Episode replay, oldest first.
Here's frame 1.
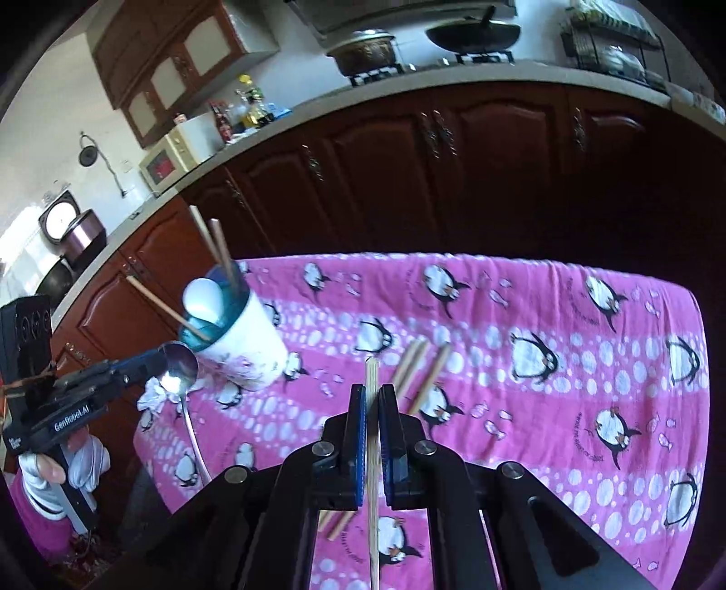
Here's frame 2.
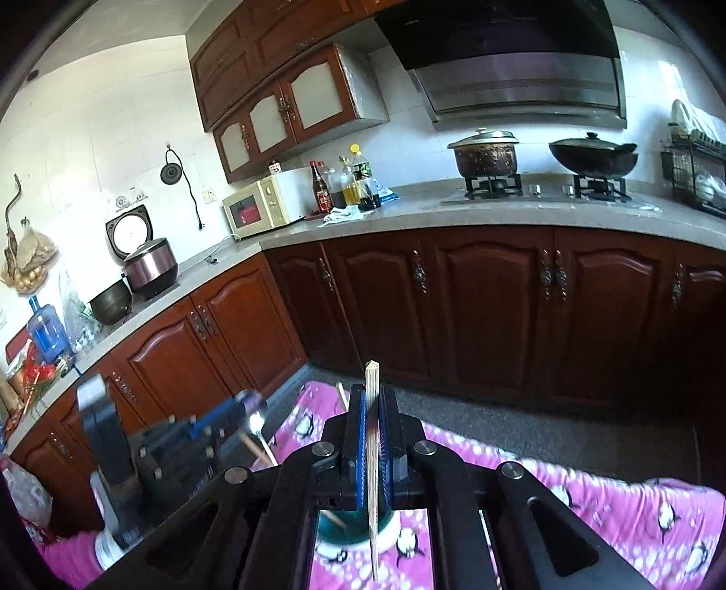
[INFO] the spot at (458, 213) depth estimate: 688 millimetres
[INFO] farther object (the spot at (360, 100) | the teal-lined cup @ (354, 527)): The spot at (360, 100)
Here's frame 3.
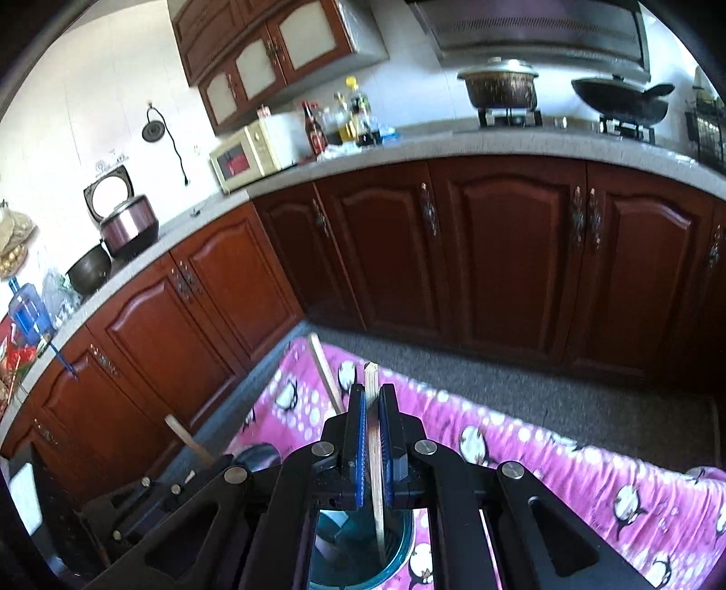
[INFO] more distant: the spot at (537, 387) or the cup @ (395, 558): The spot at (537, 387)
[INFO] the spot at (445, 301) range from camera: 895 millimetres
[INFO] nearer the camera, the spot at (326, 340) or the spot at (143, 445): The spot at (143, 445)
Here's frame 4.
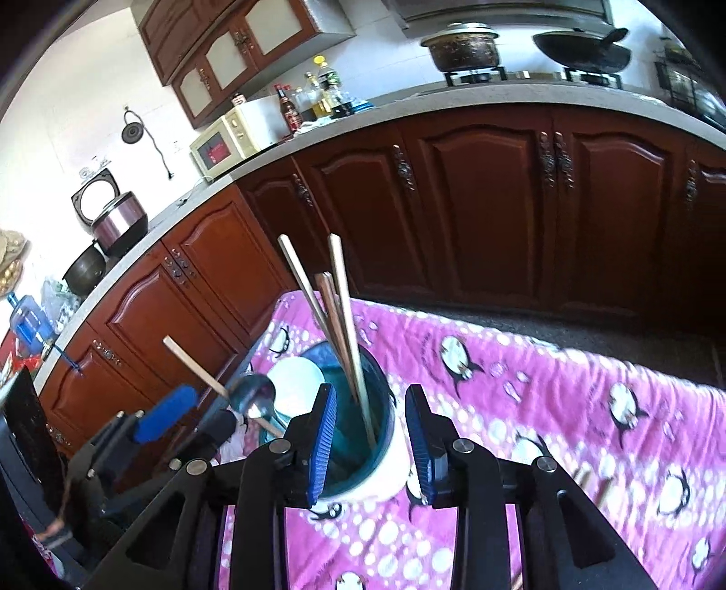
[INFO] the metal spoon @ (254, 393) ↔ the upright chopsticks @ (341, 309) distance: 96 millimetres
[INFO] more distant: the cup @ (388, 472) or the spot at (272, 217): The spot at (272, 217)
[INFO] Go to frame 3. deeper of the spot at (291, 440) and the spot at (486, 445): The spot at (291, 440)
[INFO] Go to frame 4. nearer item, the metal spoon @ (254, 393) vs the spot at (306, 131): The metal spoon @ (254, 393)
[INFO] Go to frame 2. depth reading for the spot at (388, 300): 1022 millimetres
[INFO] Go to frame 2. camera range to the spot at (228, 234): 1591 millimetres
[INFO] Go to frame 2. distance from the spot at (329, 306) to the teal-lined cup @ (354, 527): 999 millimetres
